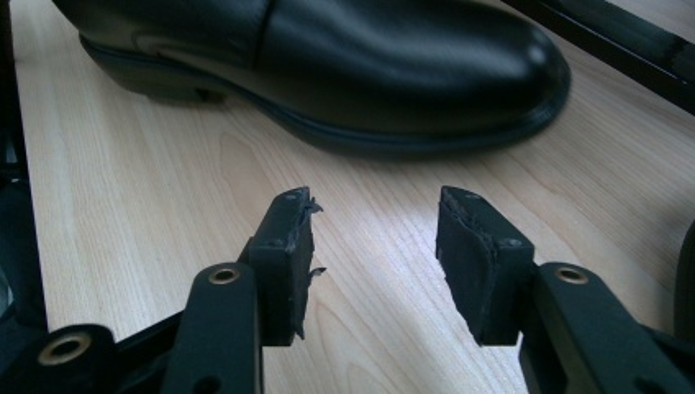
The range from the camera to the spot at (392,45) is 5.8 in.
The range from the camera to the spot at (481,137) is 6.5 in.
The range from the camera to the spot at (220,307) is 2.5 in.
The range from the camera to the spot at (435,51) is 5.8 in.
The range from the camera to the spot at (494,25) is 5.9 in.
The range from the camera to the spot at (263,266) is 2.9 in.
